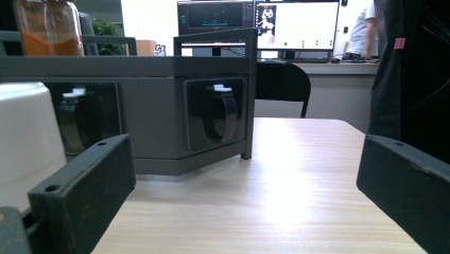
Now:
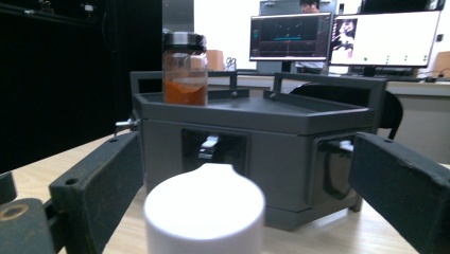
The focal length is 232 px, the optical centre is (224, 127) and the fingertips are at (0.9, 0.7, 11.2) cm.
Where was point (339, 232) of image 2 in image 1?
[226, 176]
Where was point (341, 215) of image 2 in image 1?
[232, 163]
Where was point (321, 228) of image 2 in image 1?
[209, 175]
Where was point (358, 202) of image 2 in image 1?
[248, 149]
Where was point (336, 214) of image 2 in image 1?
[227, 162]
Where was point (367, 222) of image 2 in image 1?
[259, 165]
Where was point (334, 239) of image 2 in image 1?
[220, 182]
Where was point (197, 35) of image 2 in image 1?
out of view
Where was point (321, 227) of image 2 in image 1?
[209, 174]
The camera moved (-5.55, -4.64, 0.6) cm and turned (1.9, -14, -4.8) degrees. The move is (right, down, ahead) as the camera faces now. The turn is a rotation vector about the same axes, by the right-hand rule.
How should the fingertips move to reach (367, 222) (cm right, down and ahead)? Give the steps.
Match in image 1: (259, 165)
Lens distortion: small
Corrected for the turn = (259, 165) rotated by (-1.9, 14, 4.8) degrees = (317, 181)
Shift in x = 317 - 367 = -50 px
Pixels from centre = 317 - 224 = 93 px
Depth = (focal length * move right - pixels from centre * move ahead) / shift = (232 * (-5.55) - 93 * 0.6) / (-50) = (-1287.6 - 55.8) / (-50) = -1343.4 / (-50) = 26.9 cm
Right of the camera: about 16.8 cm
Down from the camera: about 11.3 cm
Offset = (right, down, depth) - fingertips = (16.8, 11.3, 26.9) - (0.9, 0.7, 11.2) = (15.9, 10.6, 15.7) cm
Between the fingers? no
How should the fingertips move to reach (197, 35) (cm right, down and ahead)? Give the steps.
Match in image 1: out of view, so can't triangulate
Depth by eye: about 30.2 cm
Right of the camera = (x - centre x) * depth / focal length = (197 - 224) * 30.2 / 232 = -3.5 cm
Down from the camera = (y - centre y) * depth / focal length = (35 - 127) * 30.2 / 232 = -12.0 cm
Offset = (right, down, depth) - fingertips = (-3.5, -12.0, 30.2) - (0.9, 0.7, 11.2) = (-4.4, -12.7, 19.0) cm
Between the fingers? no
